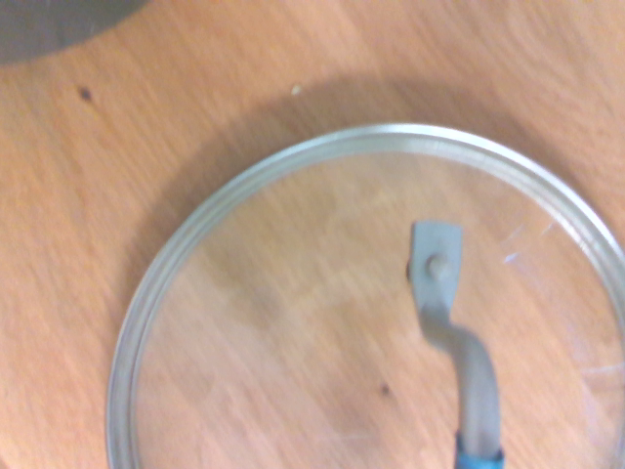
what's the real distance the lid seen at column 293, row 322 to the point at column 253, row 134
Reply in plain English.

The 3D distance between the lid seen at column 293, row 322 and the point at column 253, row 134 comes to 5.7 centimeters.

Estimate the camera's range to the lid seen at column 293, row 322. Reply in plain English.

From the viewpoint of this photo, the lid seen at column 293, row 322 is 17.7 centimeters away.

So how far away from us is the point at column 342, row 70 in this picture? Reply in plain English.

The point at column 342, row 70 has a depth from the camera of 17.9 centimeters.

